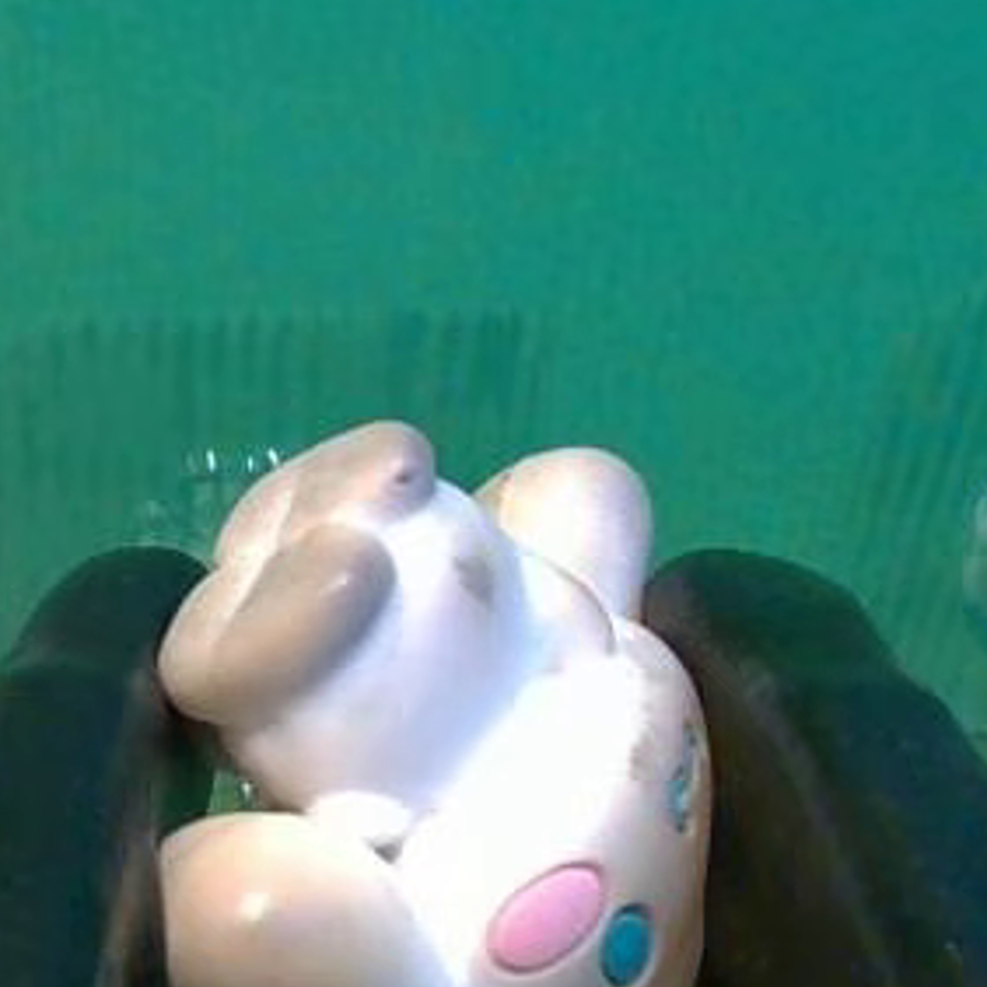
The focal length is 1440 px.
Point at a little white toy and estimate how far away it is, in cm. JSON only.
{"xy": [456, 918], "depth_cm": 7.4}
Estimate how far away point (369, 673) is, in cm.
7.6
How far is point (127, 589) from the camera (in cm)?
9.2
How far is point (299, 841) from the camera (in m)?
0.07
